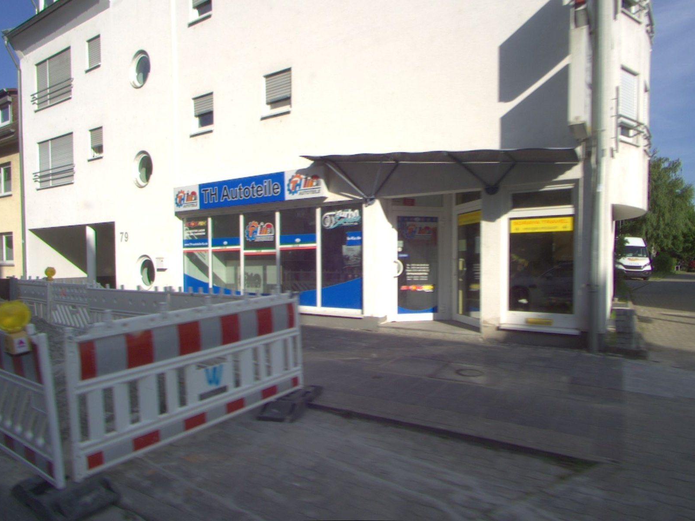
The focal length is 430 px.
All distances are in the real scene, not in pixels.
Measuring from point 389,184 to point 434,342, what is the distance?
295 centimetres

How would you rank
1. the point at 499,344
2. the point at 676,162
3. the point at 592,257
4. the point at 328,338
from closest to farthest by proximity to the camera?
1. the point at 592,257
2. the point at 499,344
3. the point at 328,338
4. the point at 676,162

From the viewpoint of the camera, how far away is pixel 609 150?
6.18m

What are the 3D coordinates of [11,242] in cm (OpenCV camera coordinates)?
(-1514, -76, 1933)

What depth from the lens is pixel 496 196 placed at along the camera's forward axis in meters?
7.05

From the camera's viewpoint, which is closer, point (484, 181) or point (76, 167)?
point (484, 181)

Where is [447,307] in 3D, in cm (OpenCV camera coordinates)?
(207, 95, 883)

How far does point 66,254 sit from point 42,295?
417 inches

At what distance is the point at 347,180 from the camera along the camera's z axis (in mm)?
8271

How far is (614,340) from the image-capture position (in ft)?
22.8

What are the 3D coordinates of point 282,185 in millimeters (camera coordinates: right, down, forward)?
(-1407, -1555, 9239)

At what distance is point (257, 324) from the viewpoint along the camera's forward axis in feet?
13.0

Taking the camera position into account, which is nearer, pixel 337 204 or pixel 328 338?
pixel 328 338

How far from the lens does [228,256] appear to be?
13.0m

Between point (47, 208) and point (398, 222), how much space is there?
45.0 feet

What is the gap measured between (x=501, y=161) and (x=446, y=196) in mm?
2533

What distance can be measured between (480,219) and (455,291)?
166 cm

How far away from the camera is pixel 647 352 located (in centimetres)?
593

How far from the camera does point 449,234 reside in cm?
884

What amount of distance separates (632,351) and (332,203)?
5.76 m

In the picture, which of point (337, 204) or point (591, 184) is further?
point (337, 204)

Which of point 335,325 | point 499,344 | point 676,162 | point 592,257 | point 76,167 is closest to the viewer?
point 592,257

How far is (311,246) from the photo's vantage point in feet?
30.3
